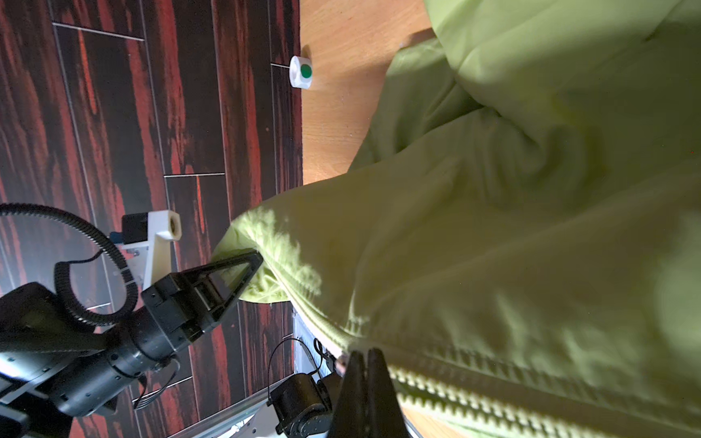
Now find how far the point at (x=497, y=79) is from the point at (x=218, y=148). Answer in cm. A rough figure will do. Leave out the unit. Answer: 57
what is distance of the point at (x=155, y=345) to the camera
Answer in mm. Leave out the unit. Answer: 280
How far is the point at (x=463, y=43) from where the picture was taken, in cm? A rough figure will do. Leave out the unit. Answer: 22
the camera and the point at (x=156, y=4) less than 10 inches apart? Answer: nope
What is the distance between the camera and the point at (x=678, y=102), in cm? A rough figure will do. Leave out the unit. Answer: 13
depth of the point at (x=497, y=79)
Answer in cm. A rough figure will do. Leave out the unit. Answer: 20
